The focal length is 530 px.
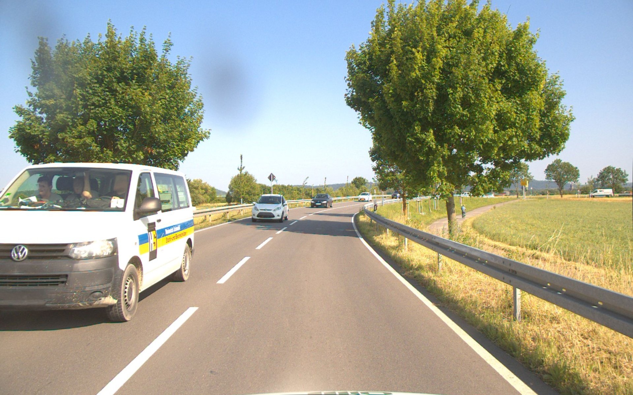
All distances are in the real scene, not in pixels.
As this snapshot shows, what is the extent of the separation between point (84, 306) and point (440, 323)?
4688 millimetres

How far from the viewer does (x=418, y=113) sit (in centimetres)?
1845

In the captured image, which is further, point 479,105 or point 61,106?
point 61,106

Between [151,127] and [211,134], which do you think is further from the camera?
[211,134]

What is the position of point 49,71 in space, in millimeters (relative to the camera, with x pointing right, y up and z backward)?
(-11016, 4757, -21579)

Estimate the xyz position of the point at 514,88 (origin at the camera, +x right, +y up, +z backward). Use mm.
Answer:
(7200, 3795, -19891)

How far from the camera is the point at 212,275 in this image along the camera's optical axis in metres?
10.1

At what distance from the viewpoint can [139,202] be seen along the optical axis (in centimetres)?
761

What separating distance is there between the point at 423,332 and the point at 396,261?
21.2 ft

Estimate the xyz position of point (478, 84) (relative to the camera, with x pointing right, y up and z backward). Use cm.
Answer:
(513, 341, -1737)

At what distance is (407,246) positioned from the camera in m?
14.5

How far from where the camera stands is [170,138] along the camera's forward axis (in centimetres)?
2140

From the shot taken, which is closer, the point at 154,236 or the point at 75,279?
the point at 75,279

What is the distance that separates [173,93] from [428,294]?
17.3 metres

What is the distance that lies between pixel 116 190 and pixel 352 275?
179 inches

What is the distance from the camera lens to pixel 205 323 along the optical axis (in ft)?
20.7

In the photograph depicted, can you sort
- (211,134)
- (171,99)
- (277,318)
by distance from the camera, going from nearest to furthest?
(277,318)
(171,99)
(211,134)

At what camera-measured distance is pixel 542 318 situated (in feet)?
20.9

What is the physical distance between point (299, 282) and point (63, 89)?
1695cm

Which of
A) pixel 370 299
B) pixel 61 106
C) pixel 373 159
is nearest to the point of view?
pixel 370 299

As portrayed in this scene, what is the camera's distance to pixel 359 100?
77.0 feet

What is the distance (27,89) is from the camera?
21902 mm

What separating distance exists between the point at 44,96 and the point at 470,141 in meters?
16.2
